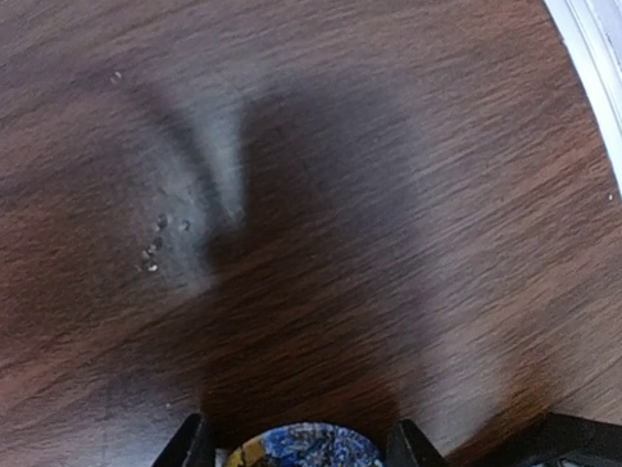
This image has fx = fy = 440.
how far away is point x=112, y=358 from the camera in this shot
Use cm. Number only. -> 9.2
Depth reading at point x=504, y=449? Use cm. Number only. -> 9.7
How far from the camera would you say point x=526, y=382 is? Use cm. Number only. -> 9.8
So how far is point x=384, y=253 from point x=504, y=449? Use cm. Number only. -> 6.3
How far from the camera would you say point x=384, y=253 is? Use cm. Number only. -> 9.3
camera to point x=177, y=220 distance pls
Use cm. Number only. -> 9.0
